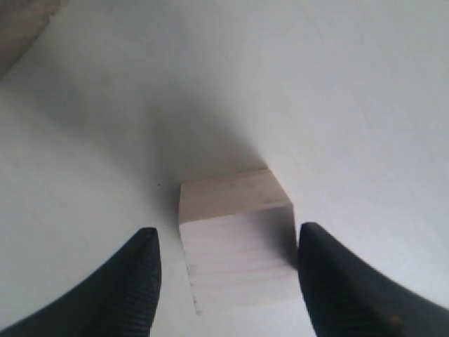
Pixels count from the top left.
- I need the distance between the fingertips and the smallest cube at <237, 217>. Measure in centimeters.
- about 1.3 centimeters
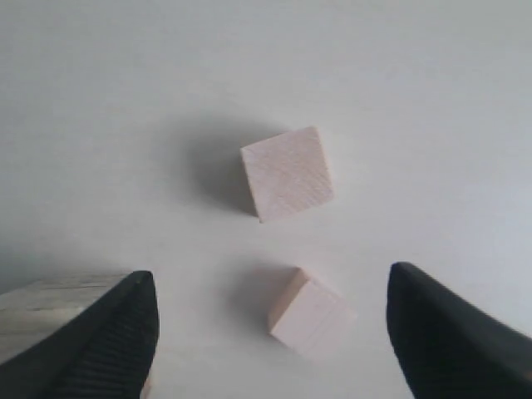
- I need the distance between the fingertips and the smallest cube at <309, 319>. Measure in centimeters.
- about 14.6 centimeters
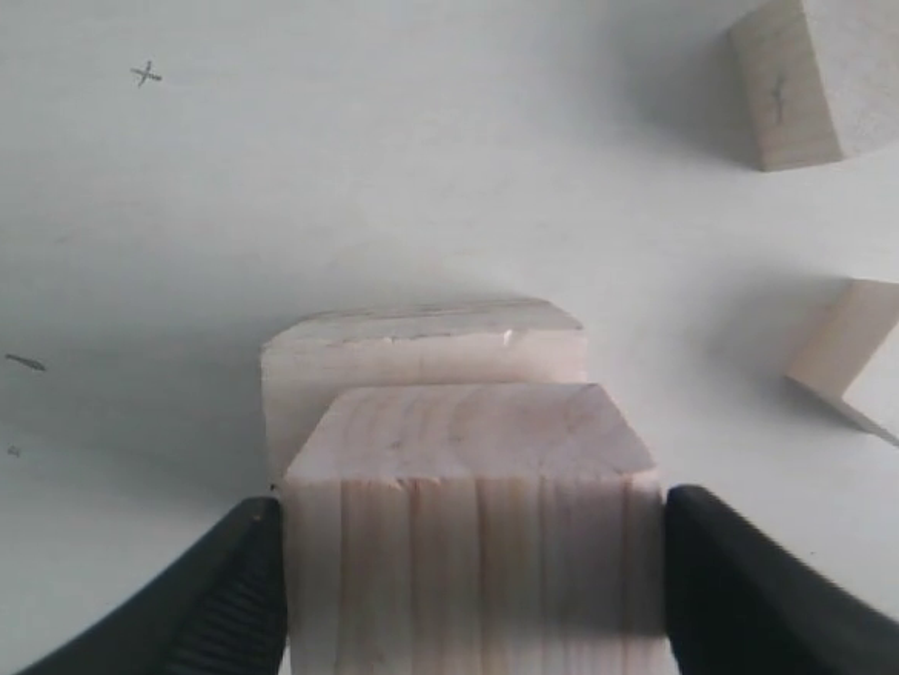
- I need the distance between the fingertips and the smallest cube at <878, 362>. Measure in centimeters.
- about 16.1 centimeters
